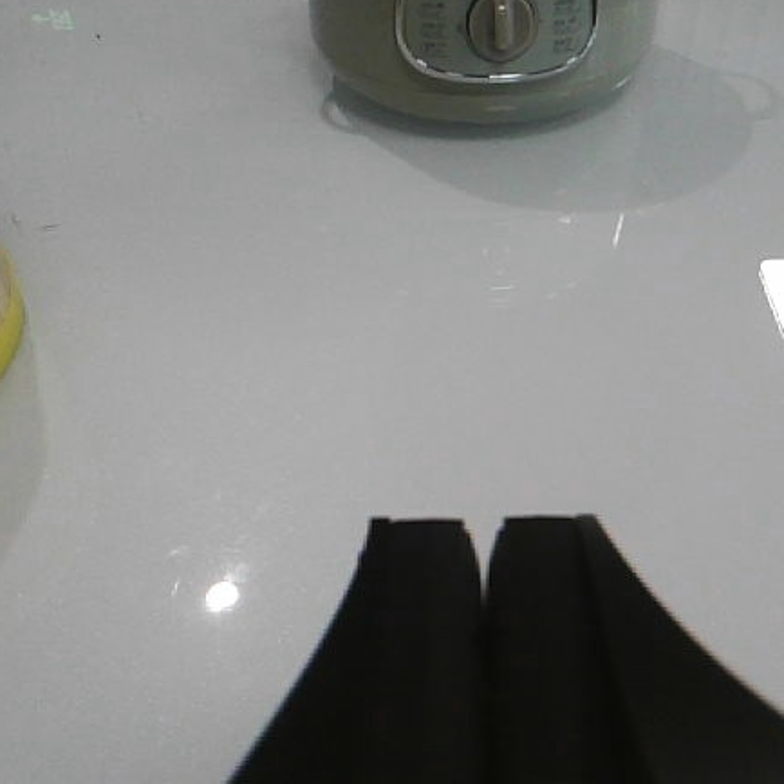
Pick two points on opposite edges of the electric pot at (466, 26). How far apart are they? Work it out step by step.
Actual size ≈ 22.8 cm
Edges: (313, 27), (653, 27)
Size in the image = 653 - 313 = 340 px
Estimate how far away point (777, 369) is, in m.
0.43
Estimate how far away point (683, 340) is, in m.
0.45
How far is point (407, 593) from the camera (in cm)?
9.8
